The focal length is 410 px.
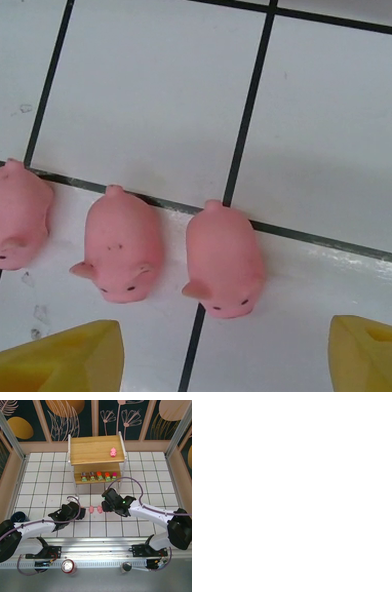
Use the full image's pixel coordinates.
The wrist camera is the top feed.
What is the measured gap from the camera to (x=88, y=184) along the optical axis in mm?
196

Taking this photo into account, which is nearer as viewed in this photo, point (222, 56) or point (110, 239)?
point (110, 239)

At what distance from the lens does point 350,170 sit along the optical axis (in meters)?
0.18

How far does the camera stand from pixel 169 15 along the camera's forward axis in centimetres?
19.5

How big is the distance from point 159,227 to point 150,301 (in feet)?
0.11

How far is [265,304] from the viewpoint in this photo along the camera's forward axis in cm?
17.8

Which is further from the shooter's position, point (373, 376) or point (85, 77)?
point (85, 77)

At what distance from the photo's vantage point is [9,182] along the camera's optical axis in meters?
0.17

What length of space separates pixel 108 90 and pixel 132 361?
128 millimetres

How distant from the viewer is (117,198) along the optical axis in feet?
0.56

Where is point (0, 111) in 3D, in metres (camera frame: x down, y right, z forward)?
(-0.042, -0.098, 0.206)

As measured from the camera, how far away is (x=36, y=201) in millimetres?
180

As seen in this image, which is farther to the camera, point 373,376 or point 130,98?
point 130,98

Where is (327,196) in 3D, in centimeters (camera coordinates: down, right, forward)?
(0.0, 5.9, 17.7)

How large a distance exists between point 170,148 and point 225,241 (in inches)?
2.22

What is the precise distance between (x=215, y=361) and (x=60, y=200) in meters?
0.10

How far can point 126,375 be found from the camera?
186 millimetres
